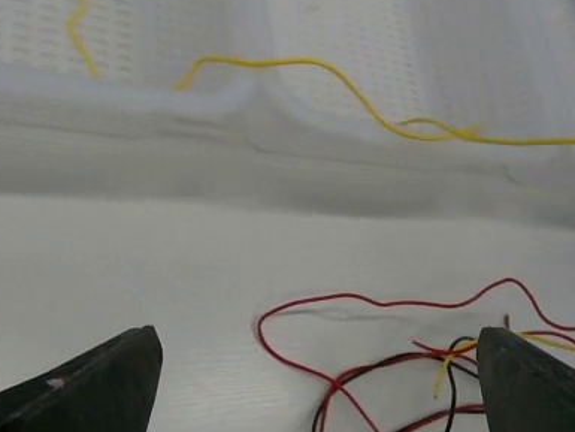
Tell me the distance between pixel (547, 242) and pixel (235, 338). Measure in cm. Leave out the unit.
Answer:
34.1
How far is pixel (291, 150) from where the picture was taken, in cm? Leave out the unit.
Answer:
45.0
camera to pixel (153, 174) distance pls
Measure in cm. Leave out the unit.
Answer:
40.1
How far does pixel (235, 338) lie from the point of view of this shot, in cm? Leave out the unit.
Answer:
38.1
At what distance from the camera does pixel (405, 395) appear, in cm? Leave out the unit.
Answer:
42.0
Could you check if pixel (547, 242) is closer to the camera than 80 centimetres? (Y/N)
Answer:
Y
